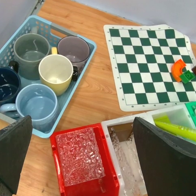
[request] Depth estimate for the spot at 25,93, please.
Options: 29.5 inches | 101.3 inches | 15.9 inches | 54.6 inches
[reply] 15.9 inches
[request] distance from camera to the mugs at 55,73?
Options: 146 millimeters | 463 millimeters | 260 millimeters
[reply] 463 millimeters
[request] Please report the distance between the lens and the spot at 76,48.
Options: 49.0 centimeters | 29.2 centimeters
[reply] 49.0 centimeters
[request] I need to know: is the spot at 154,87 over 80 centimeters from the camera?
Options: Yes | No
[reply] No
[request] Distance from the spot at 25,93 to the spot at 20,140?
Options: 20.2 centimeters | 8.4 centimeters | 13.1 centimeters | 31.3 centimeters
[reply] 31.3 centimeters
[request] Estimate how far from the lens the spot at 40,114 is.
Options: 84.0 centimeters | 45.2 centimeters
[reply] 45.2 centimeters
